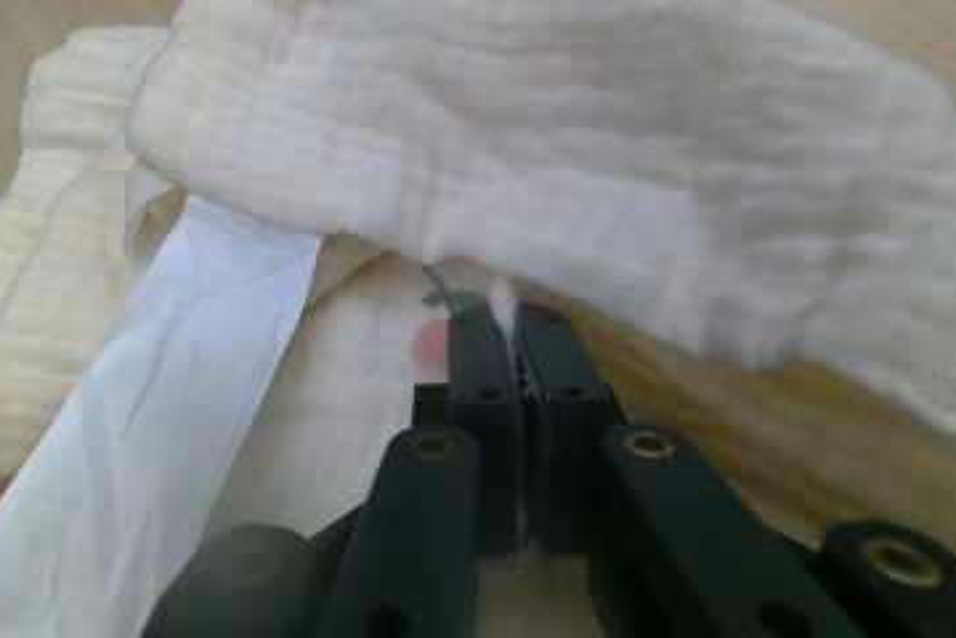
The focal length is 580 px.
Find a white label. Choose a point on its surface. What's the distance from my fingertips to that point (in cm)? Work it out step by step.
Where the fingertips would meet: pixel (498, 352), depth ≈ 11.2 cm
White label: pixel (142, 426), depth ≈ 9.8 cm
Forward = object depth - fingertip depth = 9.8 - 11.2 = -1.4 cm
Right of the fingertips ≈ -6.2 cm
Down from the fingertips ≈ 1.2 cm
Distance = √(forward² + right² + down²) = √((-1.4)² + (-6.2)² + 1.2²) = 6.5 cm
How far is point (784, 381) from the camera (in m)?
0.094
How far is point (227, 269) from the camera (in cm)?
11.8
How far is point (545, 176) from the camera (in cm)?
12.4
